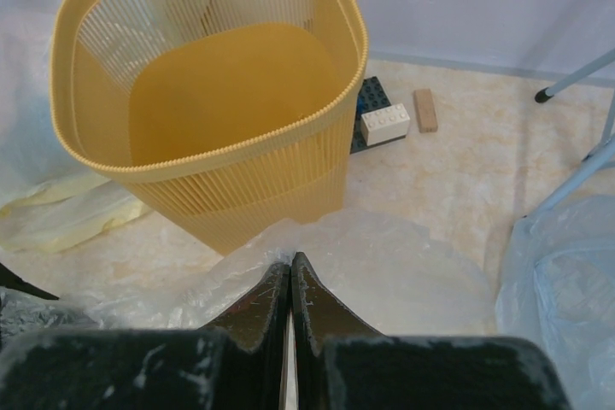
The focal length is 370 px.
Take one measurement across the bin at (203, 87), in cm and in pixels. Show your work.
Physical size ≈ 22.2 cm
Opposite edges: (55, 126), (352, 126)
Size in pixels = 352 - 55 = 297 px
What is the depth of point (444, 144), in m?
0.57
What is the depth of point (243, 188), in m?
0.30
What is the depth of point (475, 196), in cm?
52.7
